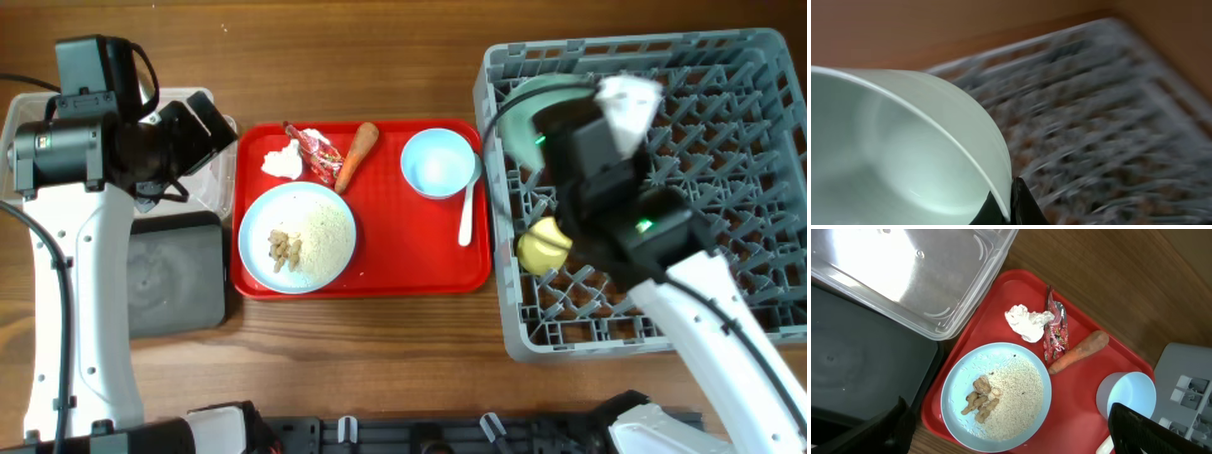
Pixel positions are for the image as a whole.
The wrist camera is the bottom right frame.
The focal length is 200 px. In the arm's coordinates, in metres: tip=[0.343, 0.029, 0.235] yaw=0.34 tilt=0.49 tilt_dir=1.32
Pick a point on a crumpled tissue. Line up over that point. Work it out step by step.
Crumpled tissue: pixel (1024, 323)
Where the gripper would land: (968, 355)
Gap right in the picture ≈ 0.087 m
Gap up in the picture ≈ 0.052 m
Picture right, in the arm's axes = (cos(yaw), sin(yaw)) = (cos(0.34), sin(0.34)) = (0.943, 0.333)
Picture up, in the arm's axes = (-sin(yaw), cos(yaw)) = (-0.333, 0.943)
Move = gap right × picture right + gap up × picture up = 0.087 × (0.943, 0.333) + 0.052 × (-0.333, 0.943) = (0.065, 0.078) m
New position = tip + move = (0.343, 0.029) + (0.065, 0.078) = (0.408, 0.107) m
Length of the move = √(0.065² + 0.078²) = 0.102 m
Lined up to begin with (within 0.02 m)? 0.102 ≥ 0.02, so no
